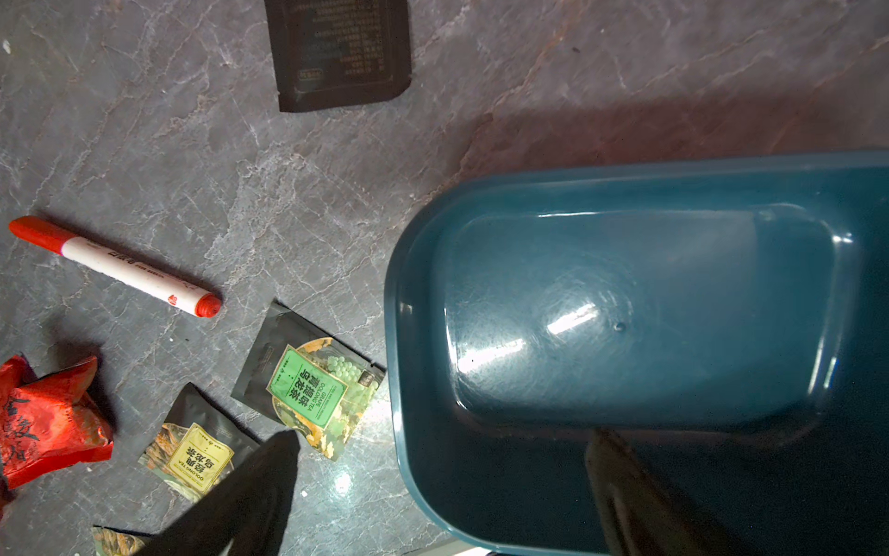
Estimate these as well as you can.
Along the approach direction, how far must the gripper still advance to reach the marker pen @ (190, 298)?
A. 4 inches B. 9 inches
A.
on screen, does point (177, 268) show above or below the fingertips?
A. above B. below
A.
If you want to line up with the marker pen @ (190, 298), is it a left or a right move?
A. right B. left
B.
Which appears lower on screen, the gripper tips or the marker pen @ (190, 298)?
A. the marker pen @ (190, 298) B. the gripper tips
B.
